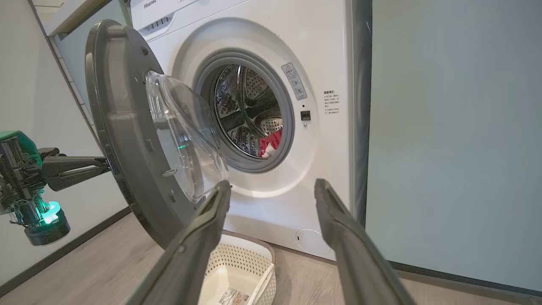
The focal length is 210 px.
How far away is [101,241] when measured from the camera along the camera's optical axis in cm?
93.5

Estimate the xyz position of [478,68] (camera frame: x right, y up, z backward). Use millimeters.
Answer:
(326, 129, -309)

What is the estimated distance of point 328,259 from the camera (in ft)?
2.179

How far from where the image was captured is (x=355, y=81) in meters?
0.394

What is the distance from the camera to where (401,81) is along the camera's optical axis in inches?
14.17

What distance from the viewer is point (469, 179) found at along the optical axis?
378mm

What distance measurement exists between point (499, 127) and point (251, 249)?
616 millimetres

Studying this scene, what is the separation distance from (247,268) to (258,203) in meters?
0.205

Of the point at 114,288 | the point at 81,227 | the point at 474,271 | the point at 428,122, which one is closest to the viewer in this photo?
the point at 428,122

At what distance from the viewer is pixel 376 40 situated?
34.9 cm

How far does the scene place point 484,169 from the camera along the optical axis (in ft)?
1.184

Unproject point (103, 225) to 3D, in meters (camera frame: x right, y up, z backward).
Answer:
(-0.859, -0.387, -1.044)

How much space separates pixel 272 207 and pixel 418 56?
1.689ft

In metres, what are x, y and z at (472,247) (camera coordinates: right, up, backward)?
(0.441, -0.210, -0.429)

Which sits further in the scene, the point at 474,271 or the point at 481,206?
the point at 474,271

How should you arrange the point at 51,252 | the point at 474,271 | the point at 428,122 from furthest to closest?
the point at 51,252, the point at 474,271, the point at 428,122

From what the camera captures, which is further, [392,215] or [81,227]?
[81,227]

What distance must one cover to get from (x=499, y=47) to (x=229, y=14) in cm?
47.5

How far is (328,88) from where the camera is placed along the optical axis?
413 mm

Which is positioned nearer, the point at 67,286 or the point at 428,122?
the point at 428,122

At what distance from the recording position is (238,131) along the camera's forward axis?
87.7cm

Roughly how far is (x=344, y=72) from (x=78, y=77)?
110.5 cm

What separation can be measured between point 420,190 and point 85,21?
3.639ft
